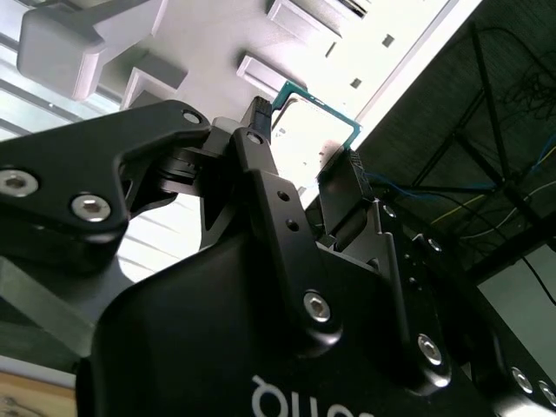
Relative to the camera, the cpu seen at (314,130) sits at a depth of 14.7 cm.
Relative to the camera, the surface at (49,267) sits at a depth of 6.4 cm.
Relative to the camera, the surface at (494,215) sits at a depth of 144.9 cm.
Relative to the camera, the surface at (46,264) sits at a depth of 6.3 cm.
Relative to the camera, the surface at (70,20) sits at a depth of 14.4 cm.
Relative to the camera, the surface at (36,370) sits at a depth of 93.3 cm.
